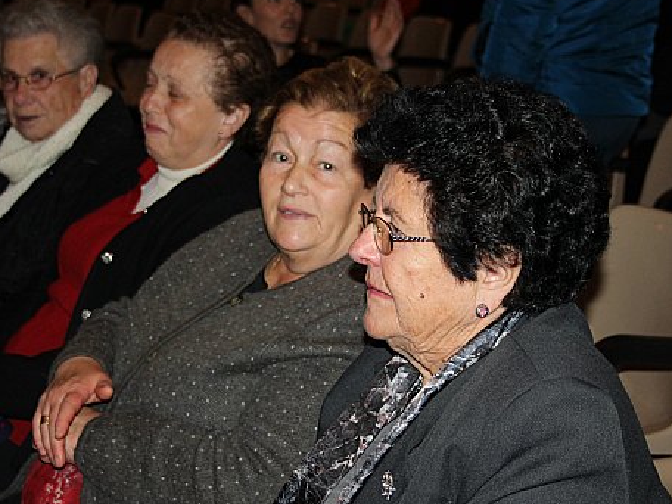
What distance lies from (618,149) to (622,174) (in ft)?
3.58

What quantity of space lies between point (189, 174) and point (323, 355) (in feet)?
2.60

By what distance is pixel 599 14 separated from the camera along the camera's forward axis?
284cm

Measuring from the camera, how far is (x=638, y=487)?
1.30 metres

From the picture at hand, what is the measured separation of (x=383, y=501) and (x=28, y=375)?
1089 millimetres

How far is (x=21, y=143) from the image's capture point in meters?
2.95

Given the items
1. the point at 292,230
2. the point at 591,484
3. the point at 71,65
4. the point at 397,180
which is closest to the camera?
the point at 591,484

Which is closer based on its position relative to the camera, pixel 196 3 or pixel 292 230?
pixel 292 230

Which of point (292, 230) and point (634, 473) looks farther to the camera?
point (292, 230)

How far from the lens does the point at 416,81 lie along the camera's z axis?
7289 millimetres

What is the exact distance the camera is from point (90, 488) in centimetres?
191

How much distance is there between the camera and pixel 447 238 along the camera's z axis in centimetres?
138

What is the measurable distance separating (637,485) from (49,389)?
1.13 meters

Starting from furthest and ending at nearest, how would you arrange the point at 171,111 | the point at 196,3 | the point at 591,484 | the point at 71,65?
the point at 196,3
the point at 71,65
the point at 171,111
the point at 591,484

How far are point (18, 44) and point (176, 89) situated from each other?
2.30 ft

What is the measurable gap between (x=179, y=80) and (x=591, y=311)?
114 centimetres

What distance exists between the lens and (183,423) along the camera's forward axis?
73.1 inches

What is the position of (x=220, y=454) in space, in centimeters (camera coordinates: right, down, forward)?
(-18, 31, 175)

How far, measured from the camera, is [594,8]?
2.83m

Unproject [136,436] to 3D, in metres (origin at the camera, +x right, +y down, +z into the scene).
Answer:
(-0.32, 0.30, 1.84)

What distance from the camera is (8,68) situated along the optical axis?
291 centimetres

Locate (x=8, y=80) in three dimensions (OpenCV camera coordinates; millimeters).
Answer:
(-833, -437, 2914)

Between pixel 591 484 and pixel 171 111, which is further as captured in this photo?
pixel 171 111
